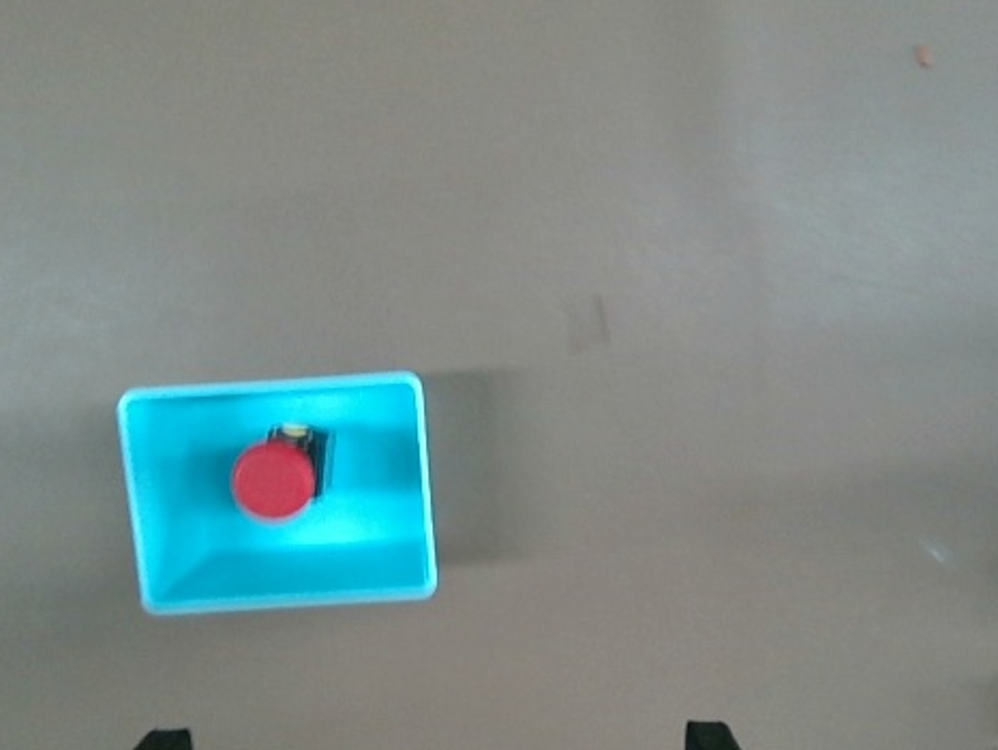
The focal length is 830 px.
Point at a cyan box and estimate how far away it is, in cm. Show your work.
Pixel: (386, 530)
Edge pixels: (130, 504), (429, 484)
Size in the image = √((429 - 130)² + (504 - 484)²) = 300 px
Real size ≈ 15.5 cm
Distance = focal length × real size / size in the image = 830 × 15.5 / 300 = 42.9 cm
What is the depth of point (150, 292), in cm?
44.8
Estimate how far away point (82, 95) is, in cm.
43.3
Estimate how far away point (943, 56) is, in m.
0.442
